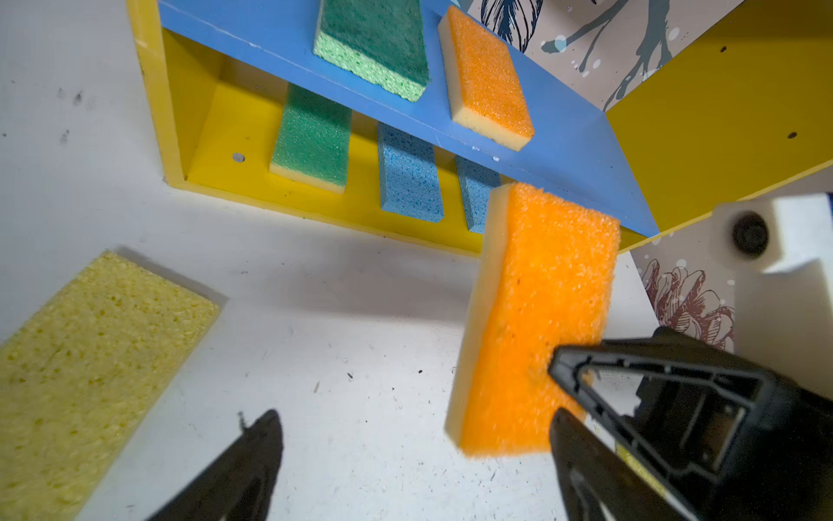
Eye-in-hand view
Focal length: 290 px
The vertical direction in the image that takes the gripper away from the blue sponge at (407,173) is down.
In camera directions, the blue sponge at (407,173) must be moved to the green-topped sponge at (313,144) by 91mm left, 12mm up and 59mm back.
